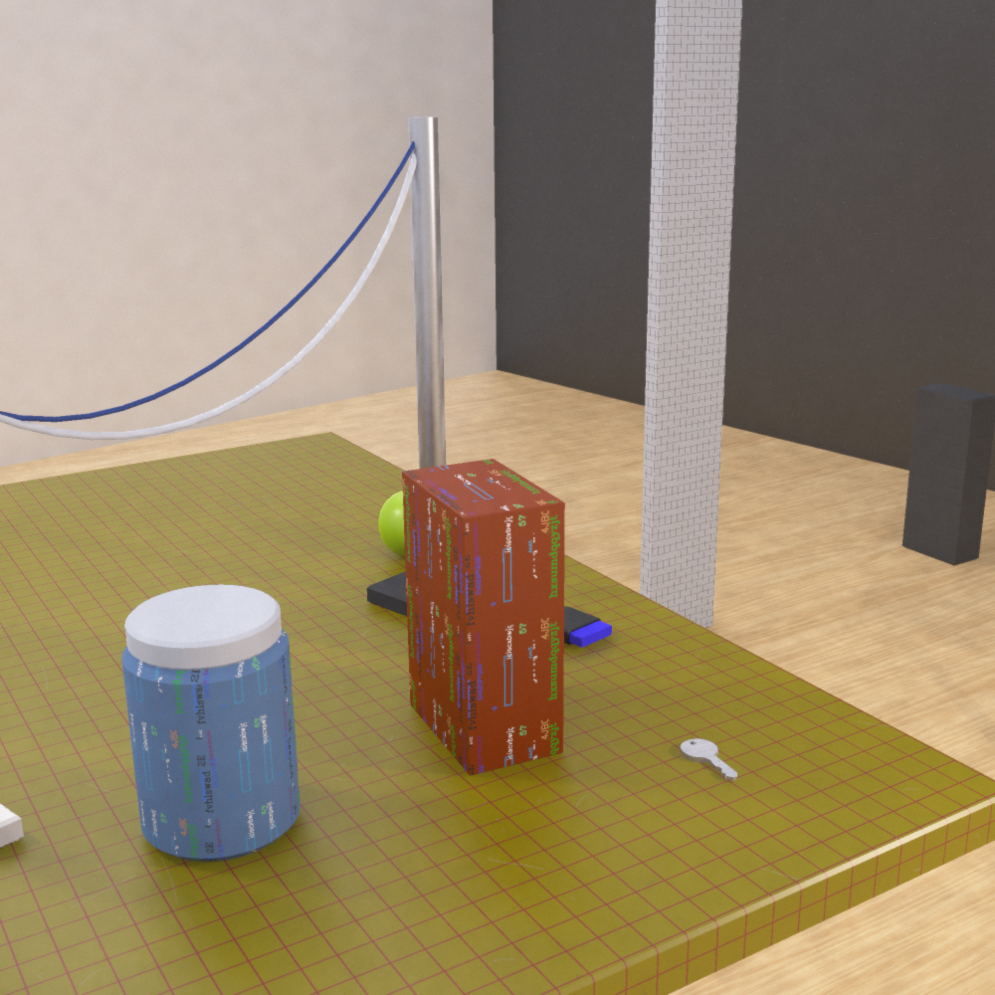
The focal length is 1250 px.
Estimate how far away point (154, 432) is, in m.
0.744
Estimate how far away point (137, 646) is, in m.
0.621
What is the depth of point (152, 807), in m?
0.644
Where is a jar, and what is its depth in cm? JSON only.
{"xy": [211, 721], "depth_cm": 62.0}
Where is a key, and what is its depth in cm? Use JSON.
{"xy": [707, 755], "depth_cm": 74.1}
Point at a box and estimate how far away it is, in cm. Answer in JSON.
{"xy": [486, 612], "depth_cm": 70.1}
